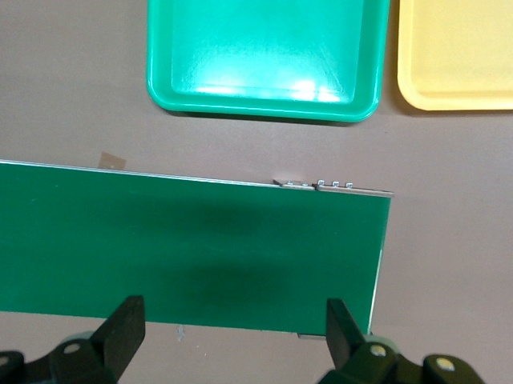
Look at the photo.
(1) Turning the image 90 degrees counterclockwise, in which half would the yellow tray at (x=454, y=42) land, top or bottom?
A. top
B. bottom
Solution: A
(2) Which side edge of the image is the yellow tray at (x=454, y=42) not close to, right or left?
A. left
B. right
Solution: A
